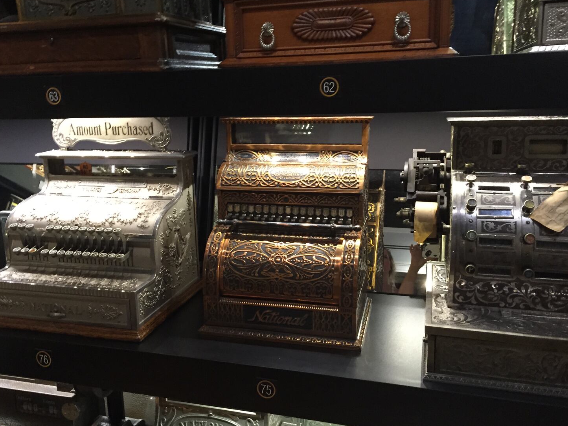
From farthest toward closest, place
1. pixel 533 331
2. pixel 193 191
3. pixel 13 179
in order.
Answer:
pixel 13 179, pixel 193 191, pixel 533 331

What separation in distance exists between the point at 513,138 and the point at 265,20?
84cm

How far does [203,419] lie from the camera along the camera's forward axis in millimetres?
1838

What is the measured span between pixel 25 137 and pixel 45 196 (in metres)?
0.73

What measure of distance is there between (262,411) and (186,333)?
38cm

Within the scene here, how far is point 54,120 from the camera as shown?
202 cm

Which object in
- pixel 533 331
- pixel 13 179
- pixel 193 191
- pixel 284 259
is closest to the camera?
pixel 533 331

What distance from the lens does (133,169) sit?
6.70ft

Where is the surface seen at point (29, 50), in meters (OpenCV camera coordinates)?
(-0.80, -0.51, 1.51)

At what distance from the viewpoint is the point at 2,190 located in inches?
94.3

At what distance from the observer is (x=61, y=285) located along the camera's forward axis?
63.7 inches

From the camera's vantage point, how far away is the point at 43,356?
1.60 metres

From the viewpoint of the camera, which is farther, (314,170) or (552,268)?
(314,170)

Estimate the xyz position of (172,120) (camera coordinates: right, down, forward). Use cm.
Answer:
(-50, -42, 220)

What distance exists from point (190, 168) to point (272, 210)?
424mm

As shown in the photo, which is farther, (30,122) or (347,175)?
(30,122)

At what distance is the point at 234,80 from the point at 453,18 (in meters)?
0.85

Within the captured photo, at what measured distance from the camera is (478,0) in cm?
171

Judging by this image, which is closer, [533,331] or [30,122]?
[533,331]

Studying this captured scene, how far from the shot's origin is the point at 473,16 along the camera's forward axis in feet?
5.63

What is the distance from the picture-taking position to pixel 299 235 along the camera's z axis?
1.63m

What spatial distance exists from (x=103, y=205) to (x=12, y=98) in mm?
465

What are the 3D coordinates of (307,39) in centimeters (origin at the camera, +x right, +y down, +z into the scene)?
(7, -48, 136)
